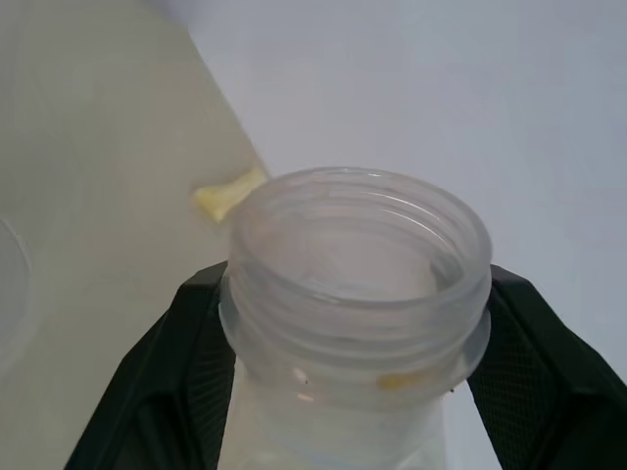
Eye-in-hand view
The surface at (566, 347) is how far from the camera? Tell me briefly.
Depth: 2.5 inches.
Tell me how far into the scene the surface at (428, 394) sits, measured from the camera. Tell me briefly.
About 2.7 inches from the camera.
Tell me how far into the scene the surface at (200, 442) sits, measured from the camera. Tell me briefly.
Roughly 2.5 inches from the viewpoint.
